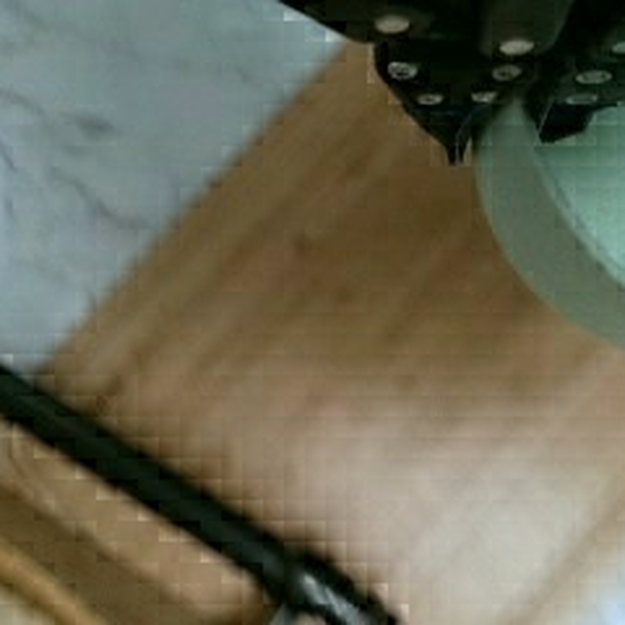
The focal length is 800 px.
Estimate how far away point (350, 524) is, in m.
0.403
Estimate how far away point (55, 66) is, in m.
0.482
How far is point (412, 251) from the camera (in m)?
0.425
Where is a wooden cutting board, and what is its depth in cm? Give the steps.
Pixel: (324, 352)
Endpoints: (193, 208), (619, 559)
Apparent size = √((619 - 193)² + (559 - 208)²) = 552 px
True size ≈ 28.3 cm
Distance = focal length · true size / apparent size = 800 · 28.3 / 552 = 41.0 cm
